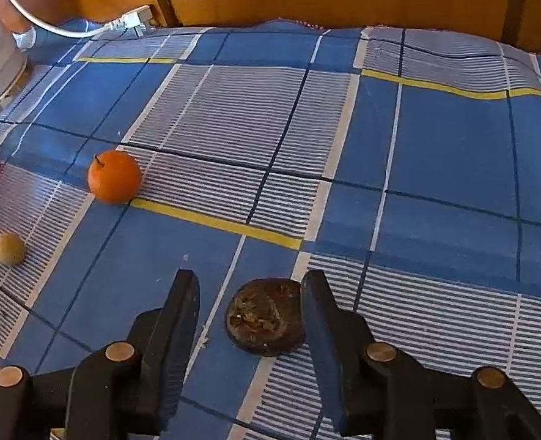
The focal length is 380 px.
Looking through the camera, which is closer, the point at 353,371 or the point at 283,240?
the point at 353,371

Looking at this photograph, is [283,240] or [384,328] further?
[283,240]

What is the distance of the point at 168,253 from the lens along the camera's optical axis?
0.779 ft

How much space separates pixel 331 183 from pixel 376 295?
79mm

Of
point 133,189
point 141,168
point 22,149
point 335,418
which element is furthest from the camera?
point 22,149

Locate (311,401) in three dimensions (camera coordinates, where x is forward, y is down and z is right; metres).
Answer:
(0.178, 0.094, 0.022)

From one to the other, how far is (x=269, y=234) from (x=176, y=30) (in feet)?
0.99

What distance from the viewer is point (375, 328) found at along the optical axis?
7.59 inches

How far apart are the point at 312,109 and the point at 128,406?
0.25 metres

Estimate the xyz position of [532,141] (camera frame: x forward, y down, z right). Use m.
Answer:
(0.220, -0.051, 0.191)

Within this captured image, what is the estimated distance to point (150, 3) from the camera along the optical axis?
15.15 inches

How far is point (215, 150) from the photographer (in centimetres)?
27.5

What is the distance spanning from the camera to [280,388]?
0.18 m

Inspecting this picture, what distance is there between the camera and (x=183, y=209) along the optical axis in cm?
25.3

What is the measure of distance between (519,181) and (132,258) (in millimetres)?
267

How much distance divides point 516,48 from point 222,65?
300 mm

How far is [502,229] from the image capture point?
20.3 centimetres

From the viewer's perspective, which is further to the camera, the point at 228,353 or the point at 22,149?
the point at 22,149

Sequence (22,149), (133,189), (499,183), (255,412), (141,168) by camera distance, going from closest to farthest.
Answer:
(255,412)
(499,183)
(133,189)
(141,168)
(22,149)

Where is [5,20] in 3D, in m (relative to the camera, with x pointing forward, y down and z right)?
(0.453, -0.327, -0.450)

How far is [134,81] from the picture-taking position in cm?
33.9

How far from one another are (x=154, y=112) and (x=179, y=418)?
0.25 metres

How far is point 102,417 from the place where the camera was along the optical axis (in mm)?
58
